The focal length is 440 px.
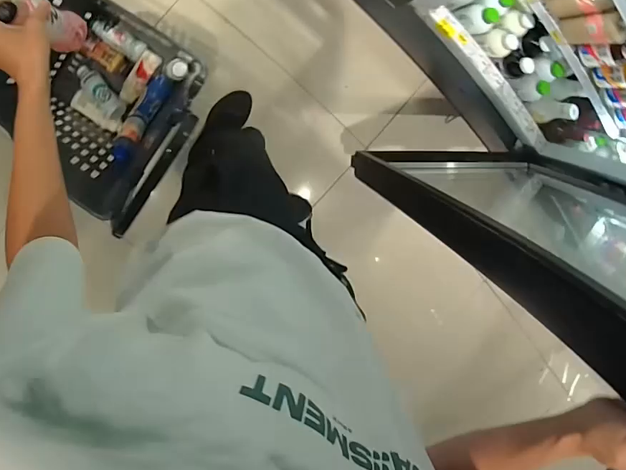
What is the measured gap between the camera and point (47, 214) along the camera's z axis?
401 mm

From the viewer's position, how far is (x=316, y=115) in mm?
1559

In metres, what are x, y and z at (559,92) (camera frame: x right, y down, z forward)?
(0.818, -0.416, 1.204)

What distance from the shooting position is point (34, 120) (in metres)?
0.40

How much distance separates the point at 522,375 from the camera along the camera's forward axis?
2.09 metres

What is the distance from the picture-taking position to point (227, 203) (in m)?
1.45

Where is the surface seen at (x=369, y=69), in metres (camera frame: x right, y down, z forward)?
(0.219, -0.578, 1.491)

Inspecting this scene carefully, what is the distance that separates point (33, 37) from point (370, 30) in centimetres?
127.5

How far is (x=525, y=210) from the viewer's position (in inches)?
56.31

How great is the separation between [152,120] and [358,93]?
2.405ft

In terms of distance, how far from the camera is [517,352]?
2.00 meters

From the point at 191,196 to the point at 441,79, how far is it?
0.98 meters

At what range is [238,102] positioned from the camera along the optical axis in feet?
4.84

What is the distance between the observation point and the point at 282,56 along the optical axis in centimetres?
145.1

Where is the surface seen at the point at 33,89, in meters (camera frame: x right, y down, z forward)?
(-0.305, -0.162, 0.398)

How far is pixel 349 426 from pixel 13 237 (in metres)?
0.37

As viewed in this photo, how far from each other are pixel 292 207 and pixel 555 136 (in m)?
0.96
